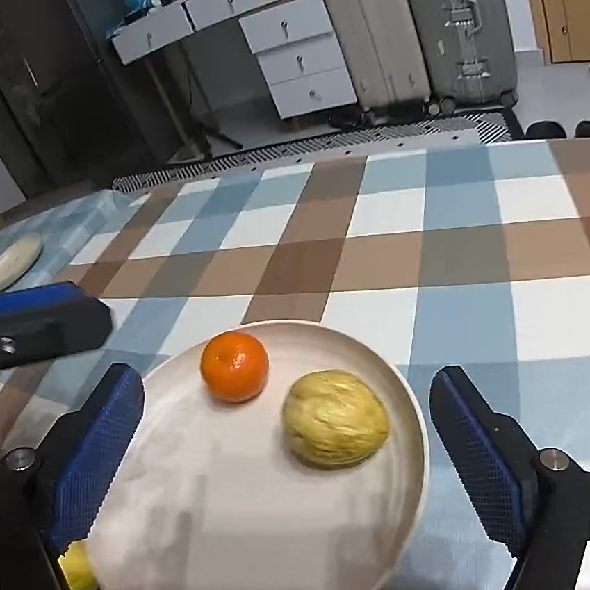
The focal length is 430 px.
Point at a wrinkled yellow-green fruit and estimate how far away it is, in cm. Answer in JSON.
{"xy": [335, 430], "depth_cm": 21.5}
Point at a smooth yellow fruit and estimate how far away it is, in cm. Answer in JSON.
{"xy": [80, 571], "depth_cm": 19.0}
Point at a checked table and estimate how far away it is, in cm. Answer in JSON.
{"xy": [511, 255], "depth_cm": 31.9}
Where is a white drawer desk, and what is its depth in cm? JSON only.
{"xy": [267, 26], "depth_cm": 177.4}
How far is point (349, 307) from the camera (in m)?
0.342
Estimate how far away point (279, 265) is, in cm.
41.7
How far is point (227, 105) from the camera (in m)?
2.538
